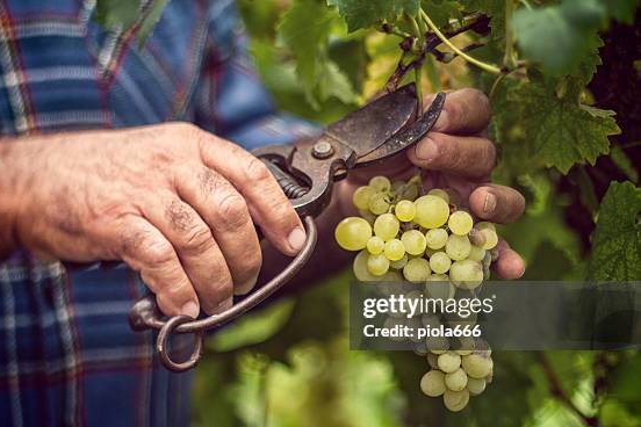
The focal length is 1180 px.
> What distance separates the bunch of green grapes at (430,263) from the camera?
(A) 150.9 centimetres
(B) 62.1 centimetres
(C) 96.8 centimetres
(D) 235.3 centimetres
B
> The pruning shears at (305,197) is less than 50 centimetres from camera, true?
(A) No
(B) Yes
A
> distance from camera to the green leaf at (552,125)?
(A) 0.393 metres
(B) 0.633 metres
B
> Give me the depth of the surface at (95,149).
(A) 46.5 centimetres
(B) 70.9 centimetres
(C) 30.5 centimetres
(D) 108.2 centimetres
B
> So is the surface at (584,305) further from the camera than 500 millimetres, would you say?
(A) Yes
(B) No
A
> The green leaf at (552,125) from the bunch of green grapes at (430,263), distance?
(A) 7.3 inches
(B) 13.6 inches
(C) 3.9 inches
C
